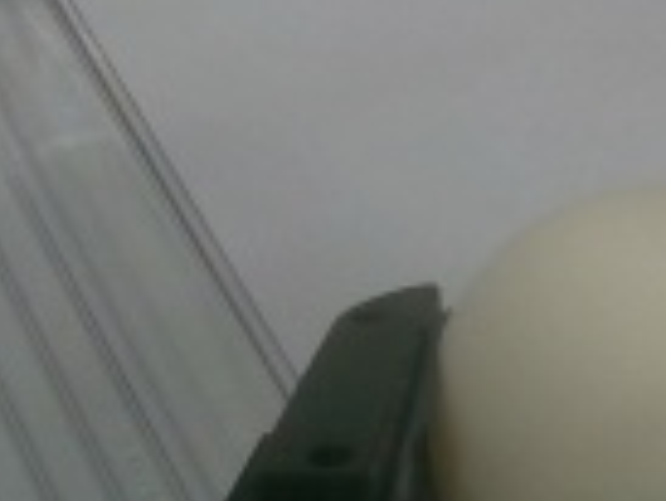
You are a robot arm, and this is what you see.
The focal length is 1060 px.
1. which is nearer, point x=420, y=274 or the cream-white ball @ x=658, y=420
cream-white ball @ x=658, y=420
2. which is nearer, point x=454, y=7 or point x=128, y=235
point x=128, y=235
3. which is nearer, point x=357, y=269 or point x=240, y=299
point x=240, y=299
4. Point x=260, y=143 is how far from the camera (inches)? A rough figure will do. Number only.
10
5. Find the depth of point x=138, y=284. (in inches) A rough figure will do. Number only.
9
